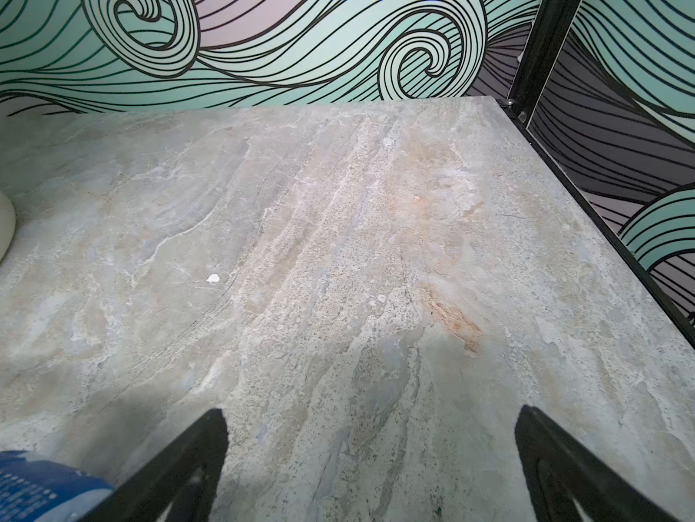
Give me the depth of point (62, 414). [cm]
17.2
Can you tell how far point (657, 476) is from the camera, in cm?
13.6
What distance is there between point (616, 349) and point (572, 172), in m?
0.253
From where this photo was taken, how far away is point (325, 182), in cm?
28.5
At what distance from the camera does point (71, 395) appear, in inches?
7.0
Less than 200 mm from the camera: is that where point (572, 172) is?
nope
